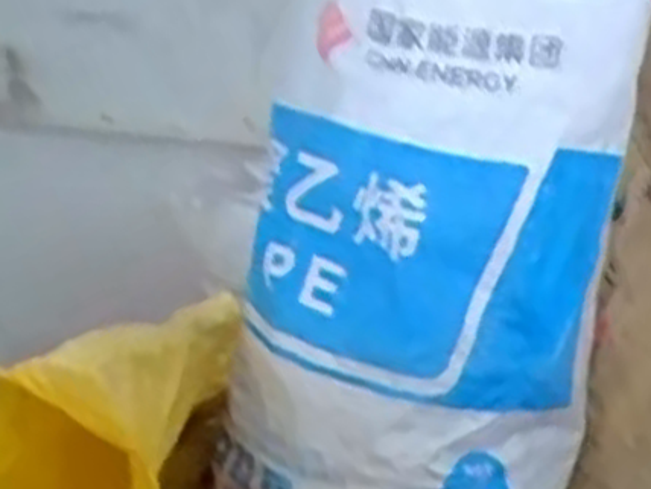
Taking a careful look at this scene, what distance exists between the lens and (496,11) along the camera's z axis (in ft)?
3.45

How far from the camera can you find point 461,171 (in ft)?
3.41

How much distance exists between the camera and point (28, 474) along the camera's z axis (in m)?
1.04

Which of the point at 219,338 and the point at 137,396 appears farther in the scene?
the point at 219,338

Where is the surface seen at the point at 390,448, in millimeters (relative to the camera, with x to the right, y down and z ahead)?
(61, 192, 1090)

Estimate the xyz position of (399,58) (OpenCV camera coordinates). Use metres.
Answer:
(0.067, -0.168, 1.051)

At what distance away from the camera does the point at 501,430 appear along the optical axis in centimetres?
108.8

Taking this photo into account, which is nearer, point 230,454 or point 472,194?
point 472,194

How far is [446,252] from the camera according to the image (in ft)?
3.44

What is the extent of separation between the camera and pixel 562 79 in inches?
41.05

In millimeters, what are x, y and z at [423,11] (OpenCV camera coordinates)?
(88, -209, 1044)

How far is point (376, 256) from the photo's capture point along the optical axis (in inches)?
42.19

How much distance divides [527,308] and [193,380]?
13.22 inches

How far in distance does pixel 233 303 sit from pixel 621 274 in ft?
1.41

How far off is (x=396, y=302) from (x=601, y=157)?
234mm

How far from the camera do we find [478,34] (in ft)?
3.43

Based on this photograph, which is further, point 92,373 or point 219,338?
point 219,338

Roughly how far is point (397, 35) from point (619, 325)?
16.02 inches

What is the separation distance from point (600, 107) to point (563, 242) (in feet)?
0.42

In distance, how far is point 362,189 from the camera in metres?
1.07

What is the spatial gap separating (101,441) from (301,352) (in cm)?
20.5
